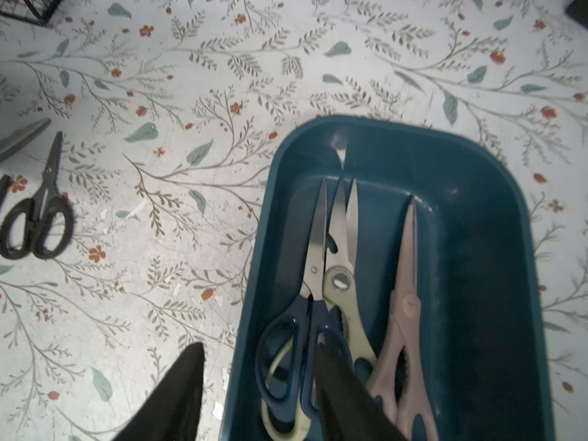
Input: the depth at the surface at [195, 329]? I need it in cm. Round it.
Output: It's roughly 19 cm from the lens.
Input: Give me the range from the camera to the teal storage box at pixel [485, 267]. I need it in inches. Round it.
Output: 7 in, roughly.
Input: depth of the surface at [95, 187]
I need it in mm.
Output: Roughly 210 mm from the viewpoint.
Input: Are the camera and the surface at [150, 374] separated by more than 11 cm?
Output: yes
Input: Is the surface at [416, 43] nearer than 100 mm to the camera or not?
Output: no
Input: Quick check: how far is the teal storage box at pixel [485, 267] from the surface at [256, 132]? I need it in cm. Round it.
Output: Approximately 21 cm.
